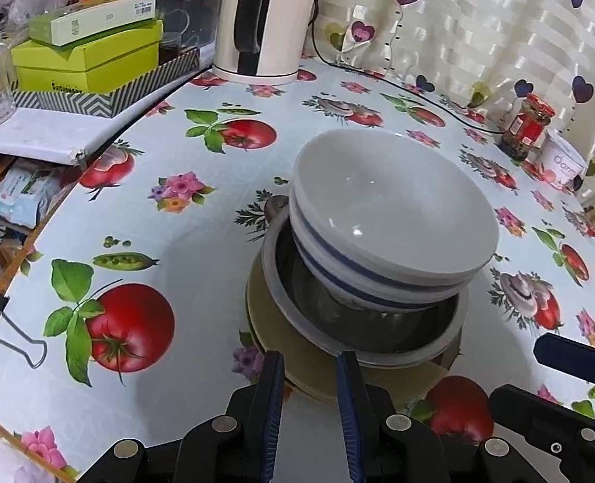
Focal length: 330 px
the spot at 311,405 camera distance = 0.184m
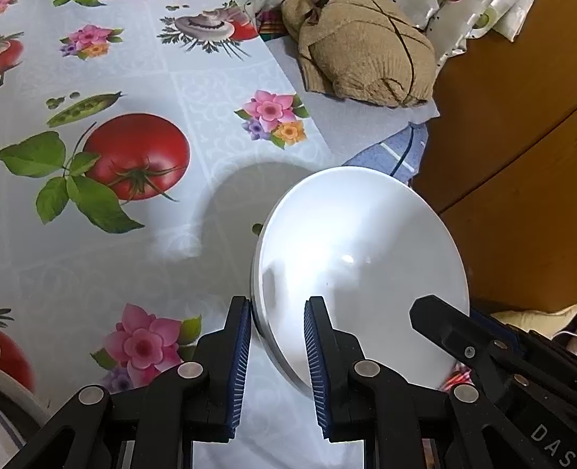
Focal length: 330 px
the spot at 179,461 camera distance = 0.050m
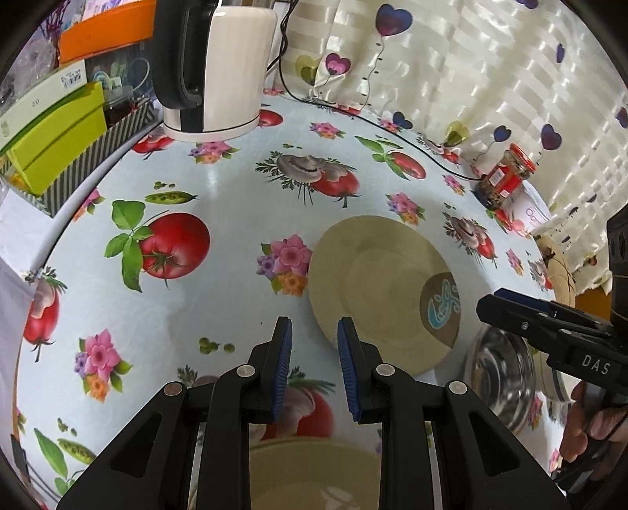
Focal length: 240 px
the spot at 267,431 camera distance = 0.131m
